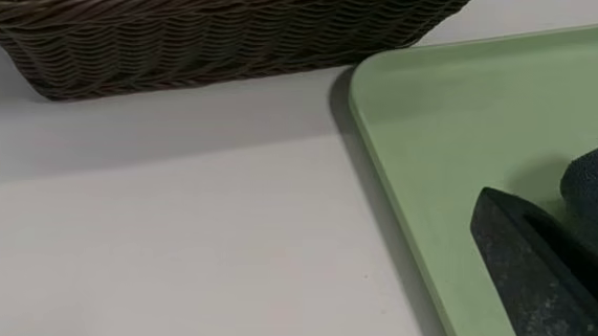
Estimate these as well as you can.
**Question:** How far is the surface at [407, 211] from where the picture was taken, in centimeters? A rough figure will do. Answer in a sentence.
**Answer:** The estimated depth of the surface at [407, 211] from the camera is 36 centimeters.

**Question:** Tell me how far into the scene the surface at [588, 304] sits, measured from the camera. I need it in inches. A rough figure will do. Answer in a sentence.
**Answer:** The range from the camera to the surface at [588, 304] is 4 inches.

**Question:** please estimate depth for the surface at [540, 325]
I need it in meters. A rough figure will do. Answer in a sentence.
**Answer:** In camera coordinates, the surface at [540, 325] has a depth of 0.11 meters.

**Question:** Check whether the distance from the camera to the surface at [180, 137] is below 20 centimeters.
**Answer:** No.

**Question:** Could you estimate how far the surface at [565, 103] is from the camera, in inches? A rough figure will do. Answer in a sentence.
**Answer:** In this image, the depth of the surface at [565, 103] is roughly 17 inches.

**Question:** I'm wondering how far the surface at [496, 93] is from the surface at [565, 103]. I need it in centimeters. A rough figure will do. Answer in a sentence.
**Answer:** Measured in 3D, the distance from the surface at [565, 103] to the surface at [496, 93] is 4 centimeters.

